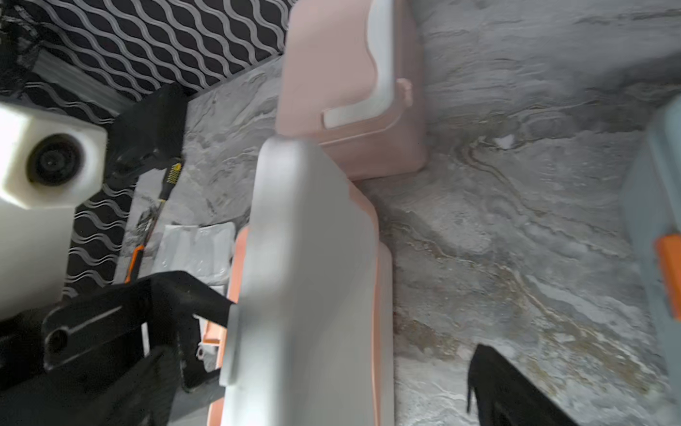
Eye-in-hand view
> how much further back is the spot at pixel 414,313 compared to the spot at pixel 140,353
In mm, please. Number only.
217
> Which is closest to the camera between the spot at pixel 396,126 and the spot at pixel 166,391?
spot at pixel 166,391
> From the camera, how far is the spot at pixel 433,416, in mm? Number only.
370
